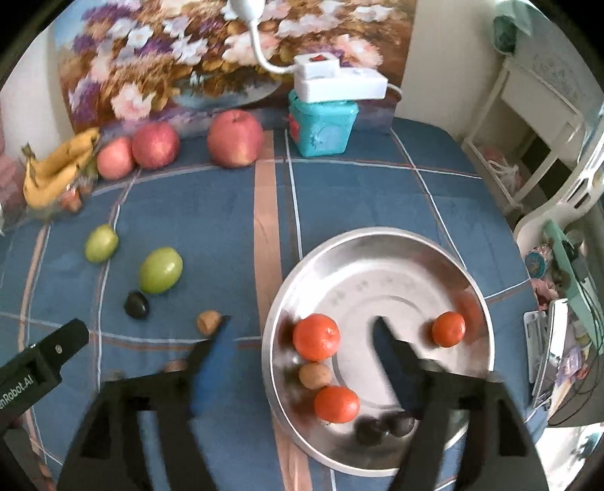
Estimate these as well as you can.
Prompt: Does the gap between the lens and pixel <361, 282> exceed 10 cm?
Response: yep

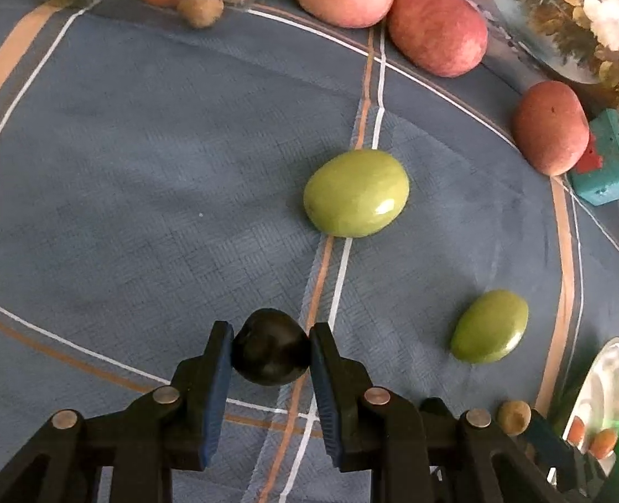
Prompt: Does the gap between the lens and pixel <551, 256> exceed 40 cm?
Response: nope

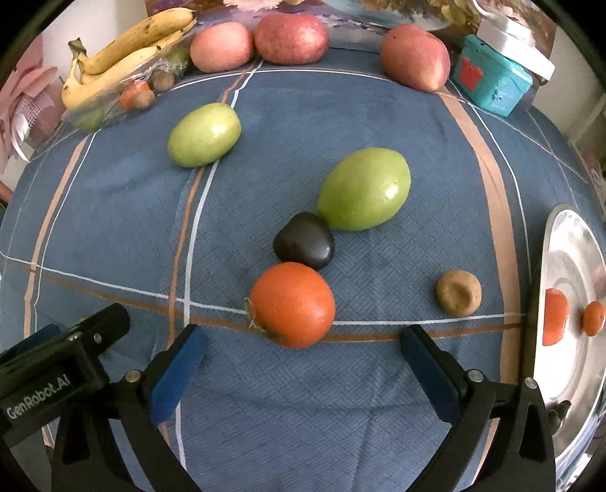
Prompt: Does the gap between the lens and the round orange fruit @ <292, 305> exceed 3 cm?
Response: yep

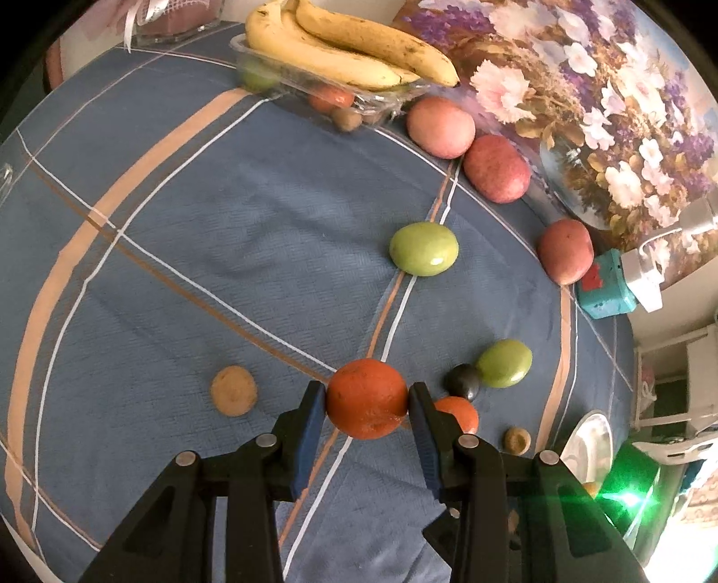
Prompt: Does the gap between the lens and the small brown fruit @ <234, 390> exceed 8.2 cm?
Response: yep

